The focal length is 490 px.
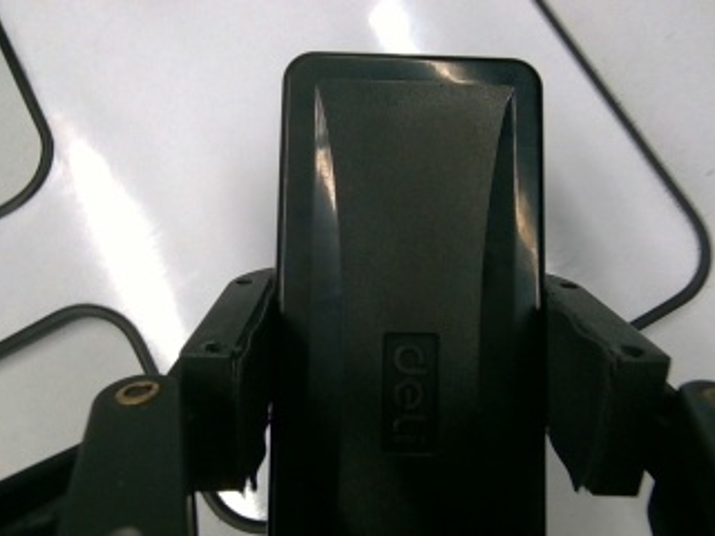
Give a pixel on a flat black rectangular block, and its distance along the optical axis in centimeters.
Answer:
(412,278), 7.6 centimeters

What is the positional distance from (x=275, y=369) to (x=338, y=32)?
122 millimetres

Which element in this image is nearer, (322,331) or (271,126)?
(322,331)

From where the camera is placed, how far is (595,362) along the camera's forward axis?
0.218 ft

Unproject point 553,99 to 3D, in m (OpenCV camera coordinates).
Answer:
(0.061, -0.053, 0.152)

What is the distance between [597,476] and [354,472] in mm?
34

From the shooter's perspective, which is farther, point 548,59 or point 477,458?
point 548,59

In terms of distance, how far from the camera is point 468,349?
75mm

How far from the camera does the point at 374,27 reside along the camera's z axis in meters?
0.16

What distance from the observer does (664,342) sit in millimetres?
141

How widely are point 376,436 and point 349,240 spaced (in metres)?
0.03

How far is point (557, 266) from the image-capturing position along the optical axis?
5.59 inches

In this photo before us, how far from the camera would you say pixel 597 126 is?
15.0cm

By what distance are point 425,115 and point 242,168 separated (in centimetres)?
8.5

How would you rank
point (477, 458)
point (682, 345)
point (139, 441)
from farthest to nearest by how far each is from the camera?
1. point (682, 345)
2. point (477, 458)
3. point (139, 441)

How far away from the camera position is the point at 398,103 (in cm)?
7.8

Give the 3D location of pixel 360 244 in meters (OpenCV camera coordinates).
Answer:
(0.001, -0.004, 0.077)

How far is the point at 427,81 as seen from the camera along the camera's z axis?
0.258 feet
